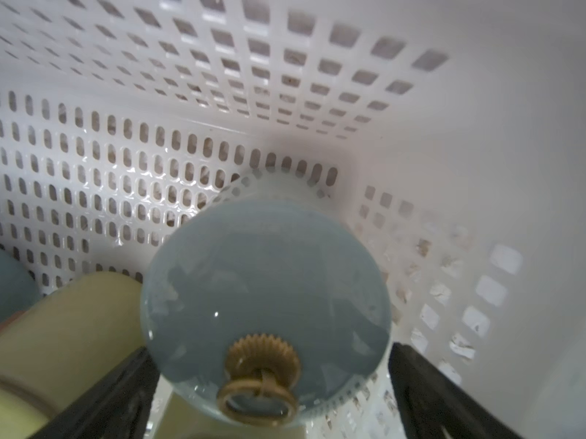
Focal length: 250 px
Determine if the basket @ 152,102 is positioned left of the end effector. yes
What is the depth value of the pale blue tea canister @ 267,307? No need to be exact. It's 68 millimetres away.
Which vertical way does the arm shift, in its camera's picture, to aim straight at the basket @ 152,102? In the picture, up.
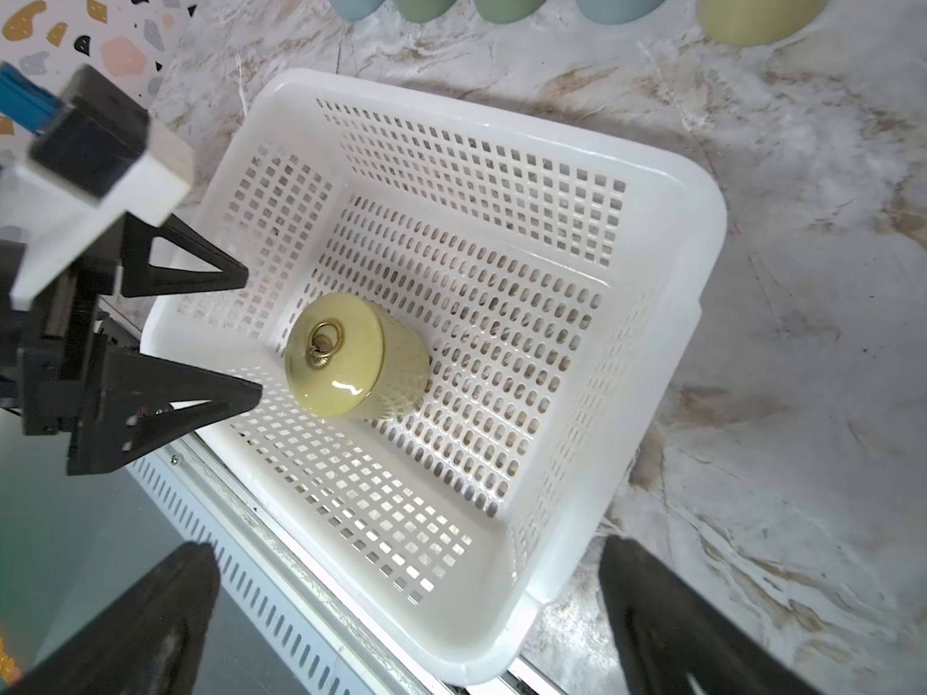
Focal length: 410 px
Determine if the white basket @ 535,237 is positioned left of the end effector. no
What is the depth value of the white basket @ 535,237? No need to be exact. It's 306 millimetres away.
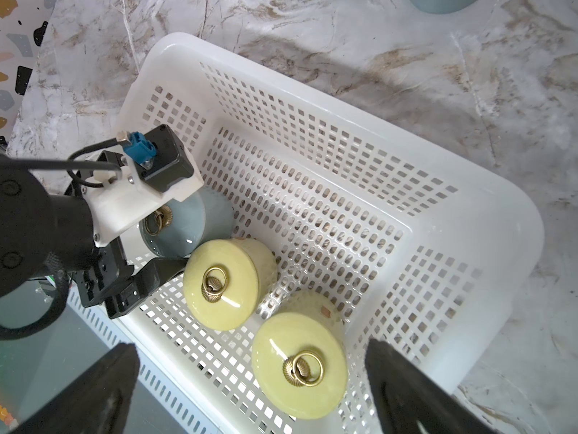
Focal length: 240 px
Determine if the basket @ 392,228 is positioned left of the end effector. no
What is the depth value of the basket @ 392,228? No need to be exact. It's 262 millimetres away.
